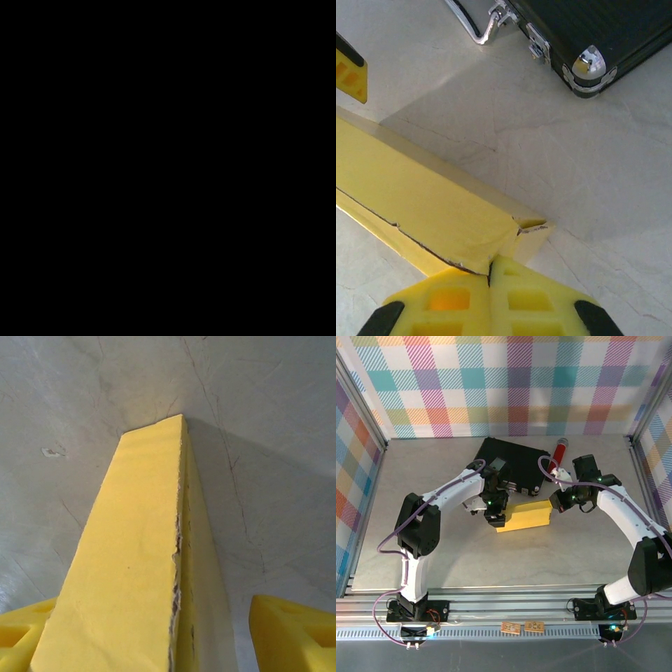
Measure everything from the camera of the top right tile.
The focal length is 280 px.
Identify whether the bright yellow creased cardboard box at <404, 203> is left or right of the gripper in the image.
left

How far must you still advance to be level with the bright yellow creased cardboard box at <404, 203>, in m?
0.017

